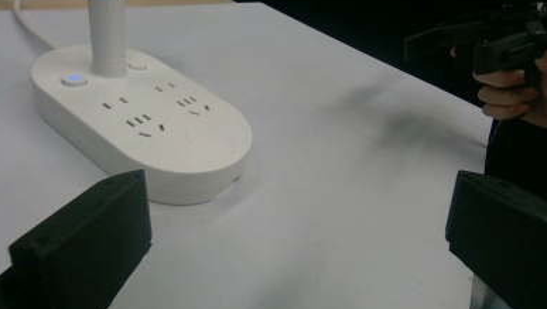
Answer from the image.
(1) From where this photo was taken, how far away is the small lit blue button at <74, 79>? Roughly is fine. Tell me briefly.
Solution: Approximately 21 cm.
(2) Quick one: depth of the spot at <522, 88>? Roughly is fine. Tell me briefly.
Solution: About 30 cm.
(3) From where the camera stands, is the spot at <130, 62> or the spot at <118, 136> closer? Tell me briefly.
Solution: Pretty sure it's the spot at <118, 136>.
(4) Which is farther away in this picture, the spot at <518, 247> or the spot at <229, 109>? Tell me briefly.
Solution: It would be the spot at <229, 109>.
